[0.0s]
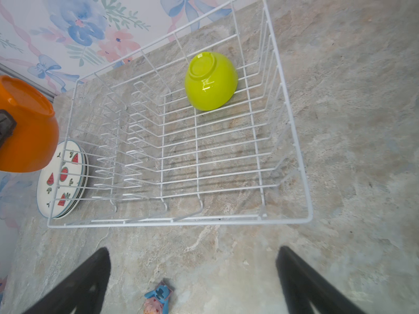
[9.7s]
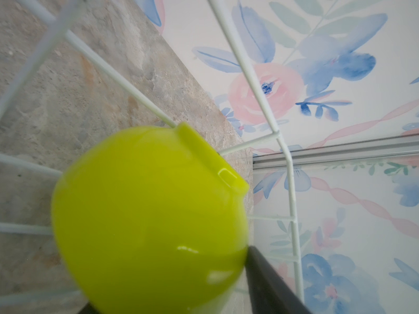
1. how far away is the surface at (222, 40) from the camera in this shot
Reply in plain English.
23.2 centimeters.
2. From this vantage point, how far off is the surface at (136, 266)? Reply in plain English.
The surface at (136, 266) sits about 5.7 centimeters away.
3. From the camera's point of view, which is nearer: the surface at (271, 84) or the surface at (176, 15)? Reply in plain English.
Going with the surface at (176, 15).
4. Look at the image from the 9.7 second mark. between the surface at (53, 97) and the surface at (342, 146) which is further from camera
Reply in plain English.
That's the surface at (342, 146).
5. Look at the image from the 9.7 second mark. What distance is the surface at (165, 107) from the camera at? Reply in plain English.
It's about 19.9 centimeters away.
